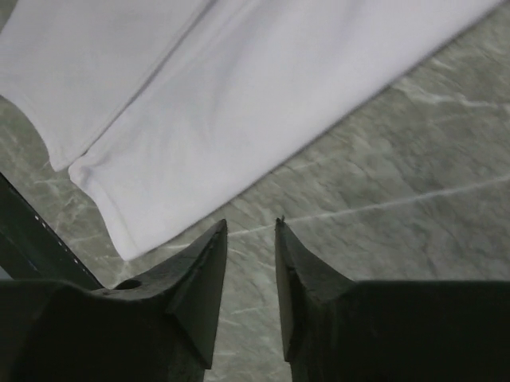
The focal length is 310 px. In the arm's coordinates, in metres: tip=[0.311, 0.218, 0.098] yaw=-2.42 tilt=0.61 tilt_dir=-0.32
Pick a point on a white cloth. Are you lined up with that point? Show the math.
White cloth: pixel (266, 72)
Spot straight below the gripper: (295, 175)
Error right in the image ≈ -0.022 m
Error up in the image ≈ 0.070 m
Image right, in the arm's axes = (cos(yaw), sin(yaw)) = (cos(-2.42), sin(-2.42)) = (-0.751, -0.661)
Image up, in the arm's axes = (-sin(yaw), cos(yaw)) = (0.661, -0.751)
Move = error right × image right + error up × image up = -0.022 × (-0.751, -0.661) + 0.070 × (0.661, -0.751) = (0.063, -0.038) m
New position = tip + move = (0.311, 0.218) + (0.063, -0.038) = (0.374, 0.180) m
Length of the move = √(0.063² + (-0.038)²) = 0.074 m
Lined up (within 0.02 m)? 0.074 ≥ 0.02, so no
